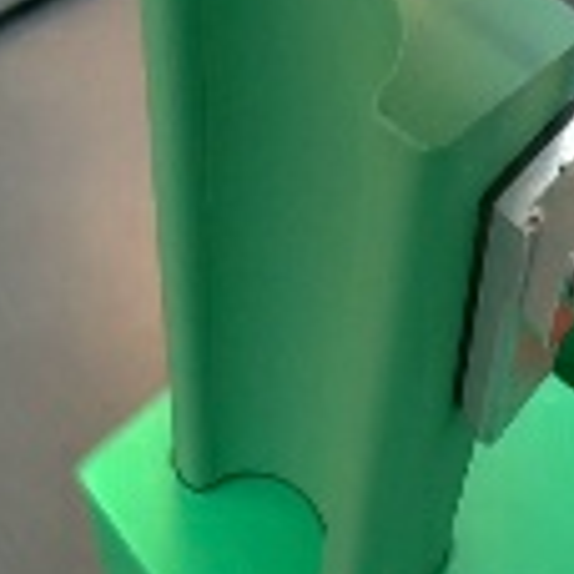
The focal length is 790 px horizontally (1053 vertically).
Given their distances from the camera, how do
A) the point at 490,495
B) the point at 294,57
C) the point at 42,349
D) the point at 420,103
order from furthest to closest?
the point at 42,349, the point at 490,495, the point at 294,57, the point at 420,103

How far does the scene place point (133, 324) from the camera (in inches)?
11.14

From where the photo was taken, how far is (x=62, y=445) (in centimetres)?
25.3

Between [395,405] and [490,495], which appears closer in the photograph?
[395,405]

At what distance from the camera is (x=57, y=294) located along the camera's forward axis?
292 millimetres

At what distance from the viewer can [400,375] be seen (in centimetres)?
12.0

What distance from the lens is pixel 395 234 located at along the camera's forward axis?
0.350 ft

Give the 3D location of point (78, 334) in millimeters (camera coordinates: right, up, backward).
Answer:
(-73, -13, -281)

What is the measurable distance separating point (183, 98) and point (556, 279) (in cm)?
7.0

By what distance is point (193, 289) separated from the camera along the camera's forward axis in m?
0.167

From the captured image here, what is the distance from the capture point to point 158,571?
17.2cm

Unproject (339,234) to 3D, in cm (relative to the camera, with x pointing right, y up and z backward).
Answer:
(1.0, 0.7, -15.0)

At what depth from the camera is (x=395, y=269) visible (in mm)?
109

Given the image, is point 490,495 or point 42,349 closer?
point 490,495

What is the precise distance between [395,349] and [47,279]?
0.208 meters

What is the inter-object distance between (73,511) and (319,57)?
0.149m

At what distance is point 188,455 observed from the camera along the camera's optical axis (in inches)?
7.20

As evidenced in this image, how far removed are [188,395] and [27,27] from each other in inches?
10.21

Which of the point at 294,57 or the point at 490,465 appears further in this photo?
the point at 490,465

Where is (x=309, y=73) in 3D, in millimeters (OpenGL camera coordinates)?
(4, 27, -138)

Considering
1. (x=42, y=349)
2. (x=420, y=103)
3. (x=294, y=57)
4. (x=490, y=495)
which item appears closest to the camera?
(x=420, y=103)

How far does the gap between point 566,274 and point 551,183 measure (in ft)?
0.034
